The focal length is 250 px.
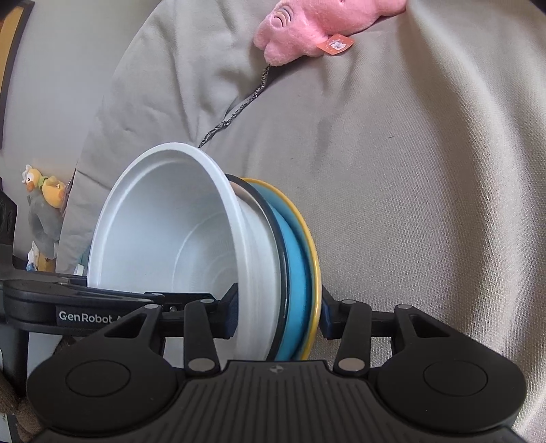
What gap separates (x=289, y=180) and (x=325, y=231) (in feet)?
0.244

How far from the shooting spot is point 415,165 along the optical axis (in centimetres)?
14.9

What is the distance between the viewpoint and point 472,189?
113mm

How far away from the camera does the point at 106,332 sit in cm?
6.2

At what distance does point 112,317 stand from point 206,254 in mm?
75

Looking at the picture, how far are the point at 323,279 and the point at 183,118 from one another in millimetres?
457

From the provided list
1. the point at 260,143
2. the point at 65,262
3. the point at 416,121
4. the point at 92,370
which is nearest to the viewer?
the point at 92,370

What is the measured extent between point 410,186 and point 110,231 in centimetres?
19.3

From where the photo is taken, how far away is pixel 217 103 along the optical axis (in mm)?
440

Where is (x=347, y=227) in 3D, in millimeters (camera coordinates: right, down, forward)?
(49, -2, 175)

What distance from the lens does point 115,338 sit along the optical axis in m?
0.059

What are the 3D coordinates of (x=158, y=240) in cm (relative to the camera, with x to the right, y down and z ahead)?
(-7.8, 0.7, 15.5)

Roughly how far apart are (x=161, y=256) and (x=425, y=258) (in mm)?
165

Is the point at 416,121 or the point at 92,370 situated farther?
the point at 416,121

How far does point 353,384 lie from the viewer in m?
0.049

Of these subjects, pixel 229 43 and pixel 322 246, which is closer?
pixel 322 246

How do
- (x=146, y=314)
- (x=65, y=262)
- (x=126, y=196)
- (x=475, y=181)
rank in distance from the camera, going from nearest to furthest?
(x=146, y=314) < (x=475, y=181) < (x=126, y=196) < (x=65, y=262)

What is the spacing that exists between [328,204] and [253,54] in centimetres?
35.1

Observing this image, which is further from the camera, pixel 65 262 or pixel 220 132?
pixel 65 262

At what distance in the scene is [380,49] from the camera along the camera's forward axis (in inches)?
8.38

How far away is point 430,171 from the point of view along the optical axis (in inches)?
5.50

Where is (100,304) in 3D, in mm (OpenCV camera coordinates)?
(-88, 37, 101)

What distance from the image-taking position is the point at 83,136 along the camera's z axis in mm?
677
